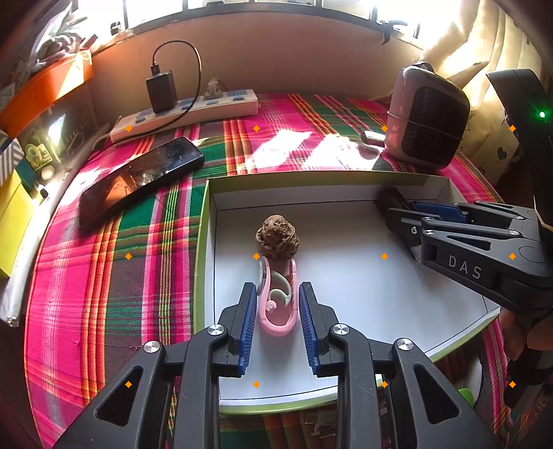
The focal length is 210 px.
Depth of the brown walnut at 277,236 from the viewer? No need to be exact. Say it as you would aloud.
one hundred twenty-seven millimetres

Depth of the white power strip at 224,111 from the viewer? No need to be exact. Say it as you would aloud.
two hundred seventy-eight millimetres

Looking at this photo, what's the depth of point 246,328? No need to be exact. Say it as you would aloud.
eighty-one millimetres

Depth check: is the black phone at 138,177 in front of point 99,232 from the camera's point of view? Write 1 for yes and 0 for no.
0

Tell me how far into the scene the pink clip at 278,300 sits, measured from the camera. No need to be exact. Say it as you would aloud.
one hundred fourteen millimetres

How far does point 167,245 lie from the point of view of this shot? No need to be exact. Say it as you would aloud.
one hundred fifty-three millimetres

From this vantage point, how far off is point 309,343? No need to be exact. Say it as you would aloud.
seventy-six millimetres

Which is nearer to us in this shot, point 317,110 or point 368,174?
point 368,174

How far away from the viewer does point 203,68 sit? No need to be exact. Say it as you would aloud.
three hundred twenty-six millimetres

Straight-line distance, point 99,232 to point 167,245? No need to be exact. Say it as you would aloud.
eighty-nine millimetres

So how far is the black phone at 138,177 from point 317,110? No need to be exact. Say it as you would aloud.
three hundred one millimetres

